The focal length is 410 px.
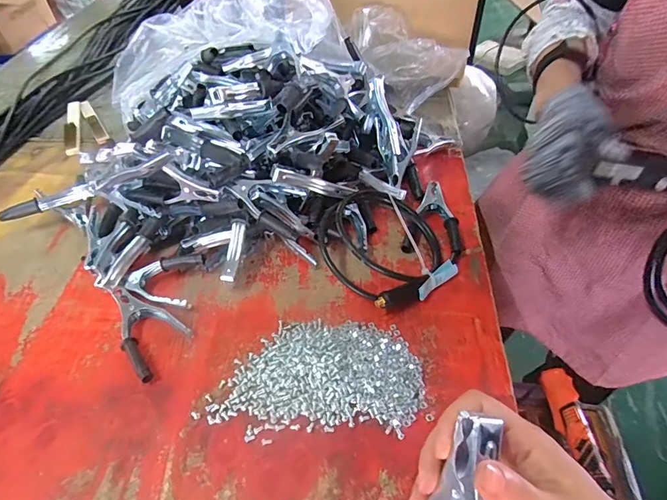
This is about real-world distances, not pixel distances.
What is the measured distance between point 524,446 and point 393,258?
0.39m

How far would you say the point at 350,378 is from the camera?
462mm

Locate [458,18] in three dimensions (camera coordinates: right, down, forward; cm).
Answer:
(24.2, -44.8, 83.6)

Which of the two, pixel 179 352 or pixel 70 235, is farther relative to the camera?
pixel 70 235

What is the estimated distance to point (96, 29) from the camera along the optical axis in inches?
50.52

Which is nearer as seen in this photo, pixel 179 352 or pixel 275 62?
pixel 179 352

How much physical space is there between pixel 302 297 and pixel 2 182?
660 millimetres

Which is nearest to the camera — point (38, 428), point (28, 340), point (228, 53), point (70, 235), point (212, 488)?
point (212, 488)

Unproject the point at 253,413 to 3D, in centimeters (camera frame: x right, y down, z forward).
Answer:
(-9.1, 18.6, 44.5)

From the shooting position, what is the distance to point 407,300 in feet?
1.82

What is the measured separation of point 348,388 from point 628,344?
0.49 m

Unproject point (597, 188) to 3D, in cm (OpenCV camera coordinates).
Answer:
(27.1, -6.2, 43.8)

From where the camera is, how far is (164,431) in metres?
0.43

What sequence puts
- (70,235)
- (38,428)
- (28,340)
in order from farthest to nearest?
1. (70,235)
2. (28,340)
3. (38,428)

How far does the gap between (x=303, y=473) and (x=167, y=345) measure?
0.779 feet

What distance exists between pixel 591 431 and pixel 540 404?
84mm

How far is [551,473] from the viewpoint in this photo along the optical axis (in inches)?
8.87

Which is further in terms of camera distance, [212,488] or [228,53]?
[228,53]

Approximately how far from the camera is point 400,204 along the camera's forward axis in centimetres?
63.3

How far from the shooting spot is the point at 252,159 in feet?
1.94

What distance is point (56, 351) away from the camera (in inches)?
19.90

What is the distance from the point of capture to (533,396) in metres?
0.75

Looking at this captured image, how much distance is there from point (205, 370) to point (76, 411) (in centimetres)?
15.3
